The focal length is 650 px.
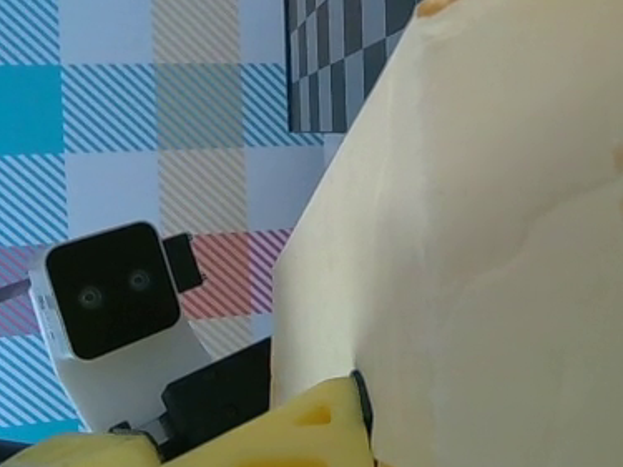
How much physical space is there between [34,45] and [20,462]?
1.844ft

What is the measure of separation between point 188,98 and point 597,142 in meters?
0.650

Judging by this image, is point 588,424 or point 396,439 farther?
point 396,439

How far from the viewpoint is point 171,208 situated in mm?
676

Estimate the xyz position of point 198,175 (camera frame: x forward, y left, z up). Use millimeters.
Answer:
(677, 114, 61)

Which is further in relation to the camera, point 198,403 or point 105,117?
point 105,117

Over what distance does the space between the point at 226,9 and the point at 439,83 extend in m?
0.649

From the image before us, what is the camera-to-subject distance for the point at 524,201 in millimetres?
53

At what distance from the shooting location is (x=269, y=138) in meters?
0.684

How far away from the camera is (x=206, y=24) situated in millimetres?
662

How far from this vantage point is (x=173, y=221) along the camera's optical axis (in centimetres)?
67.7

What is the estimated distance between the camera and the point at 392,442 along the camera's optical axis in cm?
7.3

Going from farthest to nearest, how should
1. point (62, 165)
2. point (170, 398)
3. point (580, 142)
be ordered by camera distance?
point (62, 165), point (170, 398), point (580, 142)

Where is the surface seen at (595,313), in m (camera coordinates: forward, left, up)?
(0.049, -0.022, -0.006)

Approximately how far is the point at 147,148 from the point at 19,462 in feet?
1.722

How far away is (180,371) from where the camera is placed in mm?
247

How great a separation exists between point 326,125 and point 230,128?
0.950ft

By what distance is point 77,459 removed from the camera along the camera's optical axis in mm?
152

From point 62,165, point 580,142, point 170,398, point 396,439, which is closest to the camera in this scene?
point 580,142

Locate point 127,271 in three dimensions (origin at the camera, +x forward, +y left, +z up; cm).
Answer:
(24.2, 6.6, -1.3)

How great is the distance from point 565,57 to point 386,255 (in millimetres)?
33

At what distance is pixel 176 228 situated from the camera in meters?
0.679
